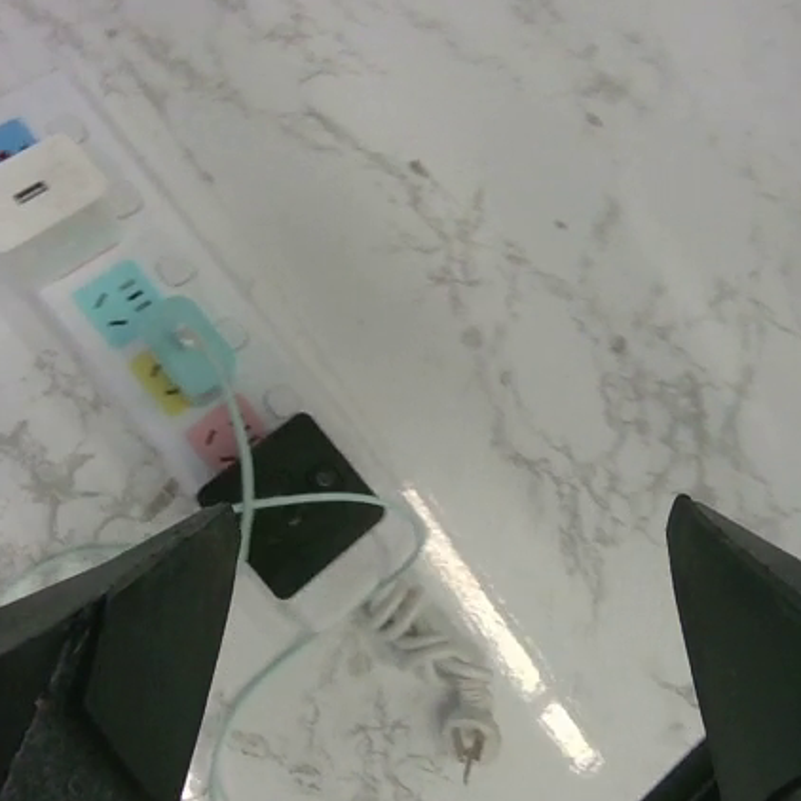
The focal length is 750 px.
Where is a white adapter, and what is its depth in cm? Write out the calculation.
Position in the image: (50, 181)
Endpoints: (11, 156), (49, 228)
Size in the image = √((49 - 11)² + (228 - 156)²) = 81 px
True size ≈ 3.3 cm
Depth = focal length × true size / size in the image = 750 × 3.3 / 81 = 30.6 cm
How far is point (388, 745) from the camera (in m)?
0.397
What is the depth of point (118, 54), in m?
0.401
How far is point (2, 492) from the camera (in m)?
0.358
